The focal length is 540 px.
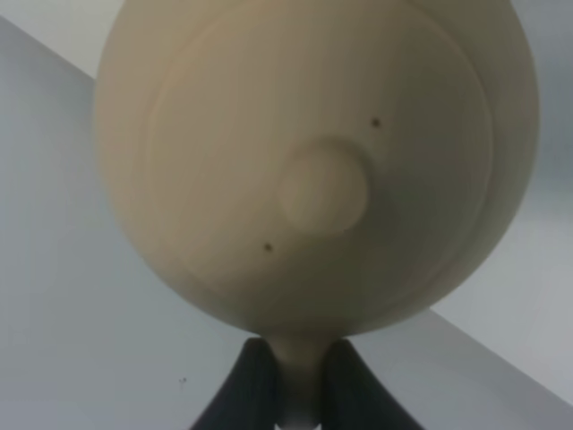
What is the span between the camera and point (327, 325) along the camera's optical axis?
103 mm

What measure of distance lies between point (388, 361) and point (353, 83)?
0.25 metres

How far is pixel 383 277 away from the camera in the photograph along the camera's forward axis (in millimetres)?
98

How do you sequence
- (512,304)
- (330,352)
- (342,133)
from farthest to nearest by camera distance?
1. (512,304)
2. (330,352)
3. (342,133)

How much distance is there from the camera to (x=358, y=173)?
0.288 ft

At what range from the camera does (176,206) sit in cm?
9.4

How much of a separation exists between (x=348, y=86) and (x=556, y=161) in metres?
0.14

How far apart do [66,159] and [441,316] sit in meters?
0.24

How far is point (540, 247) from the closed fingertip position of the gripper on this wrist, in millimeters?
148

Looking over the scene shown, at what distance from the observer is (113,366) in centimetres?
33.6

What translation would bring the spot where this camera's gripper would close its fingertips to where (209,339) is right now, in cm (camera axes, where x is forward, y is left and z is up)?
(21.5, 5.5, -4.5)

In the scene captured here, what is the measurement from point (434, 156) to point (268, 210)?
0.095ft

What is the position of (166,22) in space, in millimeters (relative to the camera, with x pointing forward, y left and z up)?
(89, 20, 32)

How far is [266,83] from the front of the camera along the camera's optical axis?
85 millimetres

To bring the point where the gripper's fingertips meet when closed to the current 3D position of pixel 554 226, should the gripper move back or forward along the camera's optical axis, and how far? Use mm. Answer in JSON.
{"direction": "forward", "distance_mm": 93}

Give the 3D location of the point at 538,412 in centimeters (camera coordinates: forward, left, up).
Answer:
(30.6, -13.8, -10.8)

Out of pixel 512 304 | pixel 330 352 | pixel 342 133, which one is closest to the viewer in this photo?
pixel 342 133

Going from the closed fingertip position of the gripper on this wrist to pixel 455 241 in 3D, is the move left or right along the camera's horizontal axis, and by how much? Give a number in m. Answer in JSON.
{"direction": "right", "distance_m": 0.026}

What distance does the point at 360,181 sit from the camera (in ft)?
0.29

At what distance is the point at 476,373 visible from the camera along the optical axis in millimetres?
311

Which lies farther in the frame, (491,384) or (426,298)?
(491,384)

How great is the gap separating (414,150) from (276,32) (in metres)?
0.03

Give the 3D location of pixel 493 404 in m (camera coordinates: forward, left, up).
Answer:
(0.309, -0.114, -0.105)

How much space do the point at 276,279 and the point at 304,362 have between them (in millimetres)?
20

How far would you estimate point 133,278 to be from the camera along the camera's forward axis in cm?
33.8

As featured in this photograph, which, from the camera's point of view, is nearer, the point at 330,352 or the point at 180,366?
the point at 330,352

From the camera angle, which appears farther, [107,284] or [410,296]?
[107,284]
